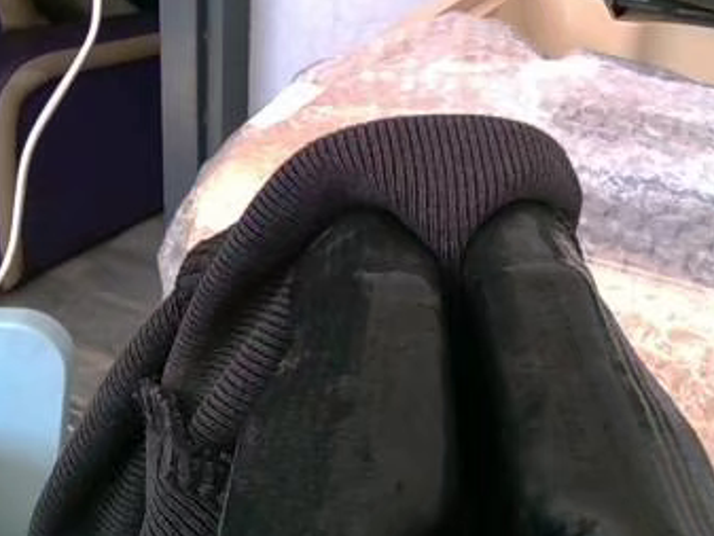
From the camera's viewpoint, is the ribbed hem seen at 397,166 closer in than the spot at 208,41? Yes
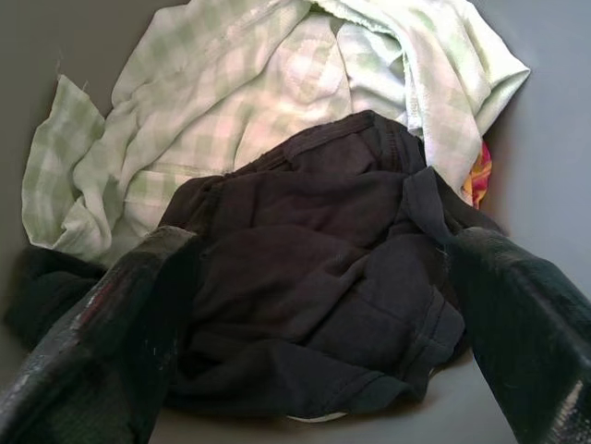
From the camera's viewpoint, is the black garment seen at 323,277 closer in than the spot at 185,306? No
